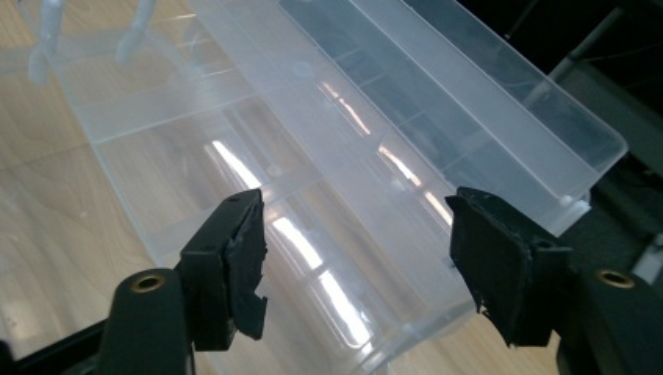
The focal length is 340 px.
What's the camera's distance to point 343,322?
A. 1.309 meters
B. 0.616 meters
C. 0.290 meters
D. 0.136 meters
C
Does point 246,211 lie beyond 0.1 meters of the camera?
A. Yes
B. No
B
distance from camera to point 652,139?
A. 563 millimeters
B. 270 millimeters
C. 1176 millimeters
C
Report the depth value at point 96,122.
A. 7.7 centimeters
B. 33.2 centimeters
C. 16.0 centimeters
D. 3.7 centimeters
B
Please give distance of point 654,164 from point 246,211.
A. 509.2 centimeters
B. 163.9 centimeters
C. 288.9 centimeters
B
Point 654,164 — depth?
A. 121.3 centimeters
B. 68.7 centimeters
A
